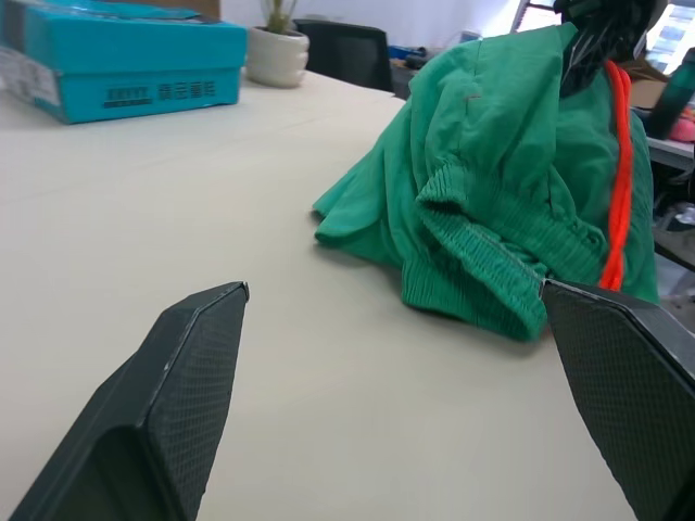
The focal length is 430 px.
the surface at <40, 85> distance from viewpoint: 15 in
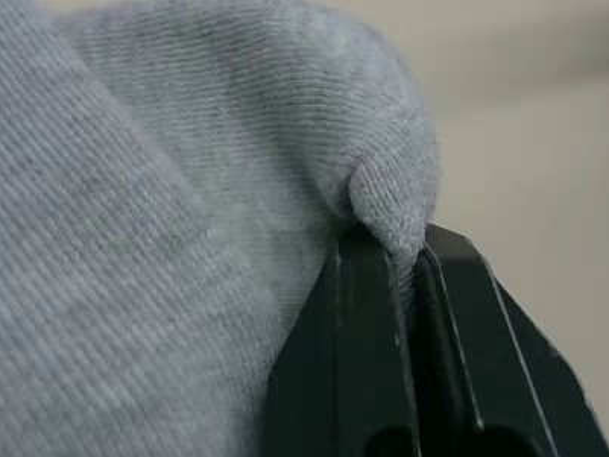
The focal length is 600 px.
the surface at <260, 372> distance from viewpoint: 3 in
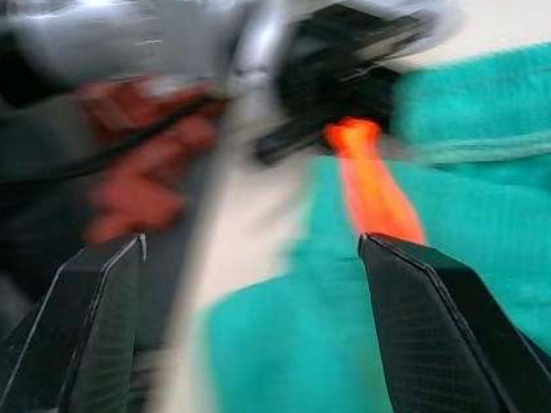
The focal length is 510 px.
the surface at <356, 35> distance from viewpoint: 10 in
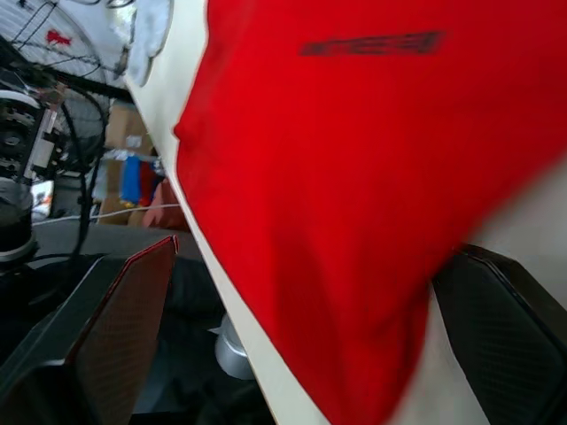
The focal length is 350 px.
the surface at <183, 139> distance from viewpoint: 11 in
